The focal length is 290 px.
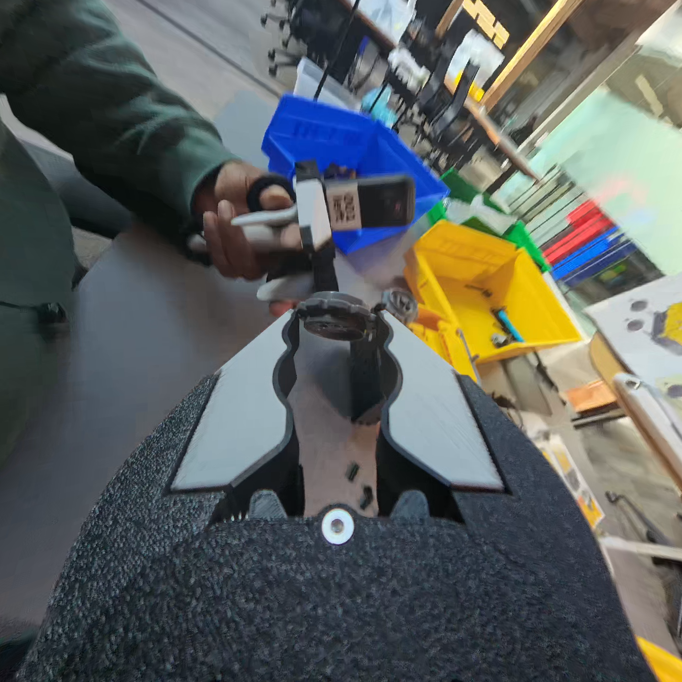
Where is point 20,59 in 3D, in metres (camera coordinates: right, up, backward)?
(-0.229, 0.201, -0.204)

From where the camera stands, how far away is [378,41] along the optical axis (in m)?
2.114

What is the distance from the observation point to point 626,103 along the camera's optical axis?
13.217 feet

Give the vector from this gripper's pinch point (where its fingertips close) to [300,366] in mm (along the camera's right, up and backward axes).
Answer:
(-41, -40, -142)

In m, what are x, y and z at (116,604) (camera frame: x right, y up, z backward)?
(-0.033, -0.039, -0.043)

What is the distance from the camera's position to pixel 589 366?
300.4 centimetres

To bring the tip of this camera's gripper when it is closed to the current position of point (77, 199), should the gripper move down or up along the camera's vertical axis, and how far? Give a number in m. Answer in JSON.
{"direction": "up", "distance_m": 0.132}

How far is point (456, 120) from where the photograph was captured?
3.260 meters

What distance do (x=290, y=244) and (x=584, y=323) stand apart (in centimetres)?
488.8

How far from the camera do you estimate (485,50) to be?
401.1 centimetres

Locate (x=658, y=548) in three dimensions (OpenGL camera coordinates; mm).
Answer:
(348, -228, -314)

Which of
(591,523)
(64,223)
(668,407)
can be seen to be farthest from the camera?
(591,523)

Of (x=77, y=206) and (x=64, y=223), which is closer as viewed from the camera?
(x=64, y=223)

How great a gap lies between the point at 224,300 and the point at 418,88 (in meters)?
2.269

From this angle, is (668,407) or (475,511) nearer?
(475,511)

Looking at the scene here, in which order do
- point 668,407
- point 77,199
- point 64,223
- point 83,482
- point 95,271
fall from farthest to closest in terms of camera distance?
1. point 77,199
2. point 668,407
3. point 95,271
4. point 64,223
5. point 83,482

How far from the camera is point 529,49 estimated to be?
3.986 metres

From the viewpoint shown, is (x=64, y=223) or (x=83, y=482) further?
(x=64, y=223)

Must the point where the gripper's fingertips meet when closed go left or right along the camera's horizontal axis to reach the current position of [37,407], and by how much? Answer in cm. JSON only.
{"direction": "left", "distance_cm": 18.7}

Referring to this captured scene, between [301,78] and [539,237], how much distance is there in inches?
173.30

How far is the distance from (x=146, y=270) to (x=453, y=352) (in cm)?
29.7

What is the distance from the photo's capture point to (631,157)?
3.771 metres

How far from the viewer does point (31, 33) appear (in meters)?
0.199

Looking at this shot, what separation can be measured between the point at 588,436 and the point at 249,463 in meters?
2.900

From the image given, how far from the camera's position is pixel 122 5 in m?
1.825

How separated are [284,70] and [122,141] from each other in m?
3.538

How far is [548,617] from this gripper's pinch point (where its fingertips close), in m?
0.127
